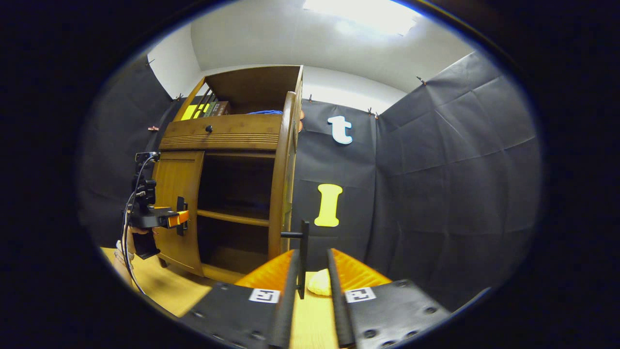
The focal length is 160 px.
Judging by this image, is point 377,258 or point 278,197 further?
point 377,258

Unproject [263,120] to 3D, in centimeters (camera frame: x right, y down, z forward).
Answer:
(-15.6, -21.6, 46.4)

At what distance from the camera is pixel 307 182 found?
103.5 centimetres

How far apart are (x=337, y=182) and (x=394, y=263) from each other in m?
0.732

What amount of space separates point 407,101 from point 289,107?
3.513ft

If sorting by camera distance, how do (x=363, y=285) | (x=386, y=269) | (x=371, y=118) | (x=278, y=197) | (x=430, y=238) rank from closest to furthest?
1. (x=363, y=285)
2. (x=278, y=197)
3. (x=430, y=238)
4. (x=386, y=269)
5. (x=371, y=118)

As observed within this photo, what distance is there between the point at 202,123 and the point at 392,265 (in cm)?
127.1

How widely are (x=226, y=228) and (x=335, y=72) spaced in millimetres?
2467

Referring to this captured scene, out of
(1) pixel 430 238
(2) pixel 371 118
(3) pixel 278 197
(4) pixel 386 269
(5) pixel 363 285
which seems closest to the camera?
(5) pixel 363 285

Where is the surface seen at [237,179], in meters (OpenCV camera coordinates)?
(-0.398, 0.005, 0.770)

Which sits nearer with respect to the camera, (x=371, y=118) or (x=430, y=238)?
(x=430, y=238)

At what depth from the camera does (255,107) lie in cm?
89.5

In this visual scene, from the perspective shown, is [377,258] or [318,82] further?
[318,82]

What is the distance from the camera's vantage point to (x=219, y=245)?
0.648 m

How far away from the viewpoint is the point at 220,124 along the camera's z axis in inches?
17.73

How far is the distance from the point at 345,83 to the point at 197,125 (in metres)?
1.993

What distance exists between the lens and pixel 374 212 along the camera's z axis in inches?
40.85

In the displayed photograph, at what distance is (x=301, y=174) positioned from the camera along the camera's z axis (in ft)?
3.400

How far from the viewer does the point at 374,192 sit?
1087 mm

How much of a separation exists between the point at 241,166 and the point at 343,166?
0.703 metres

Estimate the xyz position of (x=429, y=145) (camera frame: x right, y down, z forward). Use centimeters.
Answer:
(63.8, -19.8, 63.8)

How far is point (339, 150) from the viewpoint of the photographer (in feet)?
3.644

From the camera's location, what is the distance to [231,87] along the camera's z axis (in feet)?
2.310
